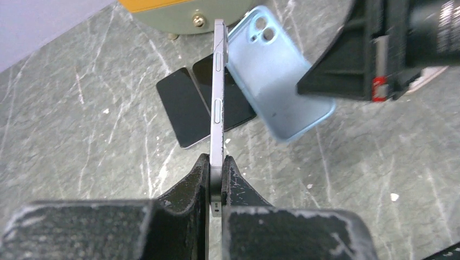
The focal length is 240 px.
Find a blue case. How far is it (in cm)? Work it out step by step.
Pixel: (267, 66)
Endpoints: (238, 24), (310, 128)
Size in pixels = √((310 − 238)² + (128 − 24)²) = 126 px
Physical size ≈ 15.2 cm
Distance = focal length × physical size ÷ size in pixels = 240 × 15.2 ÷ 126 = 29.0 cm
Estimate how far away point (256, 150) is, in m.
0.368
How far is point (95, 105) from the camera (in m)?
0.473
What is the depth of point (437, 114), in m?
0.321
